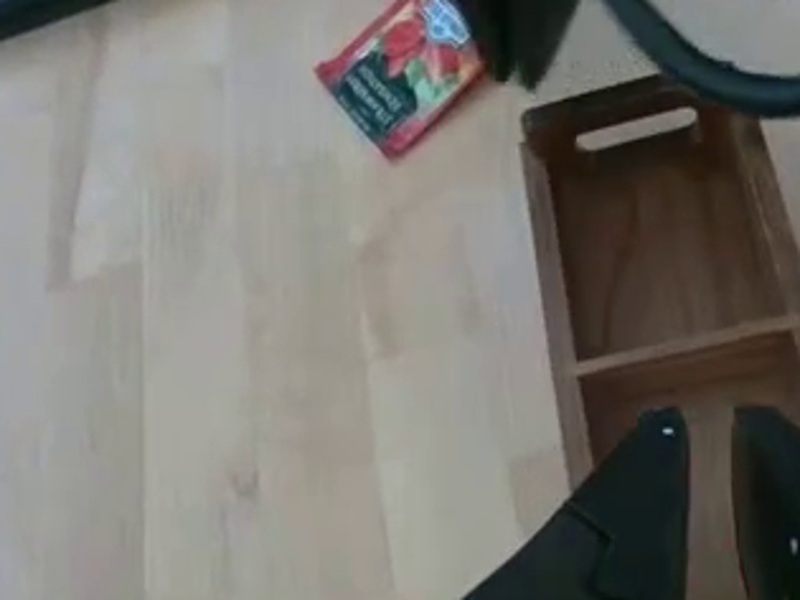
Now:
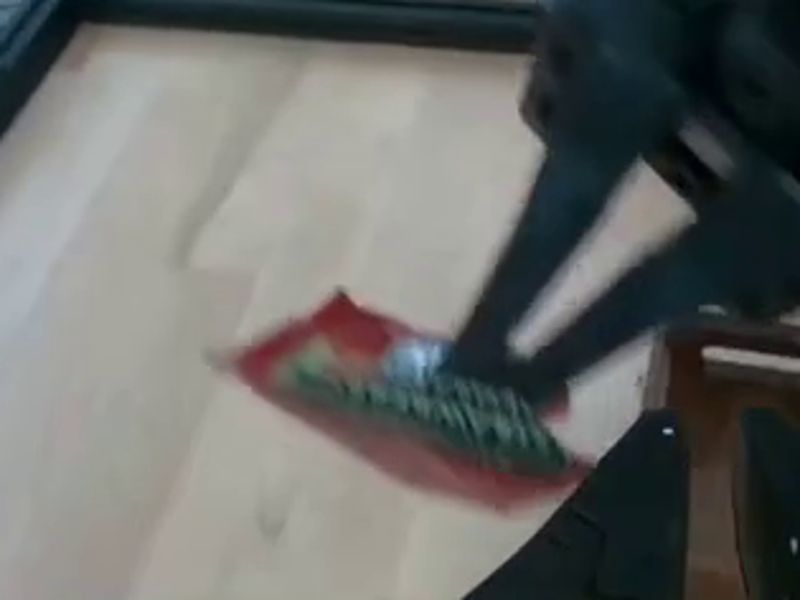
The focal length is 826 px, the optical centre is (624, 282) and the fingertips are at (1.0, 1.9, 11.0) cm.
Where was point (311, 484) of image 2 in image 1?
[269, 427]
